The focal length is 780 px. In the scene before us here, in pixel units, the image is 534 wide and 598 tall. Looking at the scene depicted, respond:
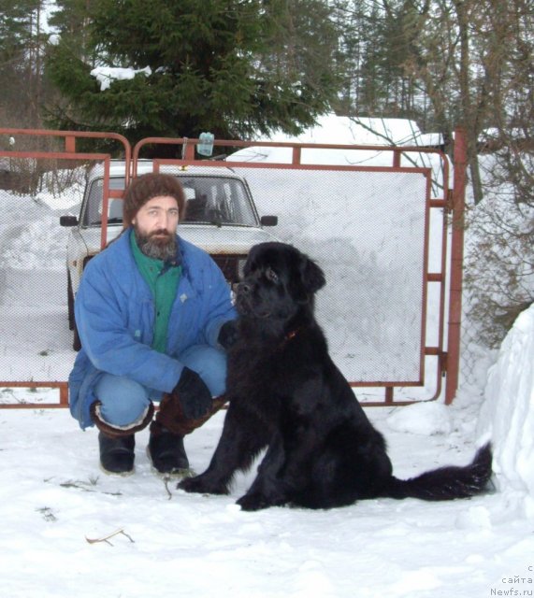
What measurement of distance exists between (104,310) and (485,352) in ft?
11.1

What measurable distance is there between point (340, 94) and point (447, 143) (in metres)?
3.38

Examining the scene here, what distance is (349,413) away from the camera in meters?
3.51

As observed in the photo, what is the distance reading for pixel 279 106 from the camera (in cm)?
1114

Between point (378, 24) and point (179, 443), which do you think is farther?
point (378, 24)

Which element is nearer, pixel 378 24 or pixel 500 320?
pixel 500 320

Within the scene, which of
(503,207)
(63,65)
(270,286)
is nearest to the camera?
(270,286)

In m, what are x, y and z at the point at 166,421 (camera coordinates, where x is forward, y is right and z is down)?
(3.96, -0.51, 0.63)

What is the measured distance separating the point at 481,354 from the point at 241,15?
643 centimetres

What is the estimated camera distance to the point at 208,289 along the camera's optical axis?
3967 mm

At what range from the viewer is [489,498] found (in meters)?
3.25

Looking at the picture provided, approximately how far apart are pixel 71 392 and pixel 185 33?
7522 millimetres

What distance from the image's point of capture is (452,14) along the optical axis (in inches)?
246

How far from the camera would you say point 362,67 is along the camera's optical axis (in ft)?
37.4

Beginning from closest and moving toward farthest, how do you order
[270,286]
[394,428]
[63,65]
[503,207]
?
[270,286]
[394,428]
[503,207]
[63,65]

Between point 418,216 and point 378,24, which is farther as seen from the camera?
point 378,24

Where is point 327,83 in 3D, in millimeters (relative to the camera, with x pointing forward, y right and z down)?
(10648, 835, -2961)

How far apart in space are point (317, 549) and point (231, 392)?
36.9 inches

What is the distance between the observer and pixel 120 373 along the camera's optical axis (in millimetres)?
3609

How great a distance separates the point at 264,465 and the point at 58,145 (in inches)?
520

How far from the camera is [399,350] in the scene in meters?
5.32

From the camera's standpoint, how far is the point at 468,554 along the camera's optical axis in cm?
264

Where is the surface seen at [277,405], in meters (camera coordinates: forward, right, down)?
(3.39, 0.04, 0.47)
